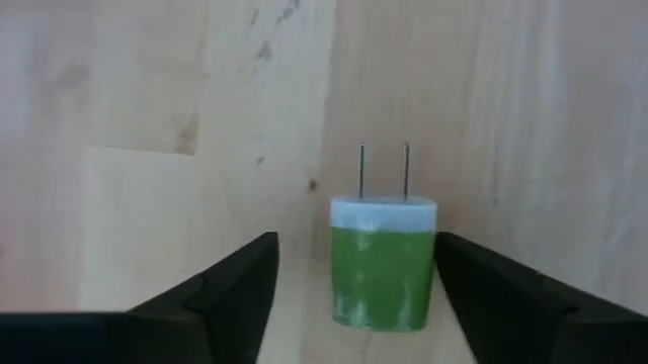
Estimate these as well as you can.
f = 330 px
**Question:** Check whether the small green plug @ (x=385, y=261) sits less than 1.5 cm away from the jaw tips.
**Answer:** no

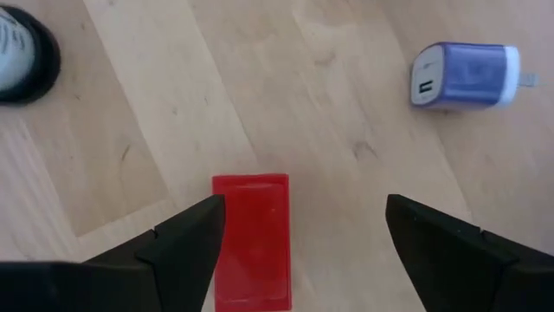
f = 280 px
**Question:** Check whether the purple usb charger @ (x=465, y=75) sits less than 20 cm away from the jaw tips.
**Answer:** yes

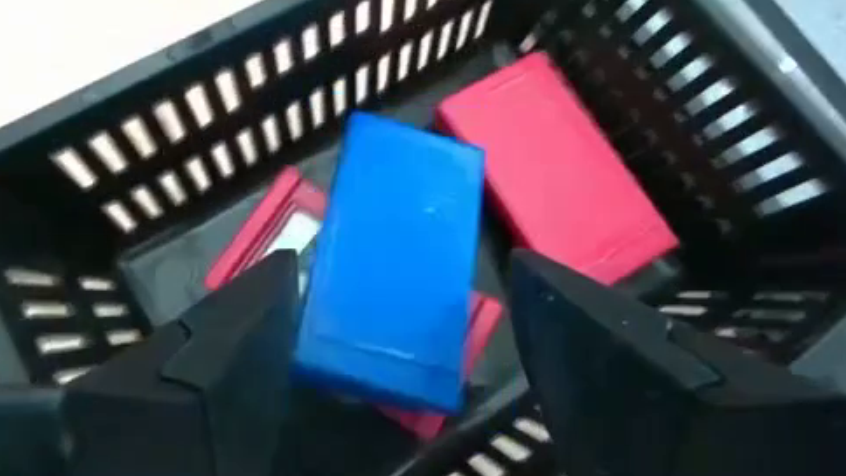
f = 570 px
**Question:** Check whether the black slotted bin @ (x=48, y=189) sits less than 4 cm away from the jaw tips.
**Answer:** no

